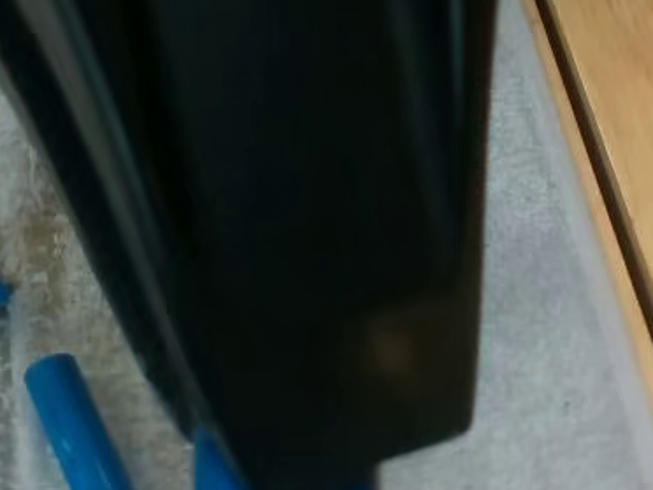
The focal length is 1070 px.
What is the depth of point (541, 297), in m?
0.337
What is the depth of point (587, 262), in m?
0.339
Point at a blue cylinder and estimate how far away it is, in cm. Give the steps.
Pixel: (92, 466)
Edges: (60, 463), (112, 441)
Apparent size = √((112 − 60)² + (463 − 441)²) = 56 px
Physical size ≈ 1.7 cm
Distance from the camera = focal length × physical size ÷ apparent size = 1070 × 1.7 ÷ 56 = 32.5 cm
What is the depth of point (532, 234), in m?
0.345
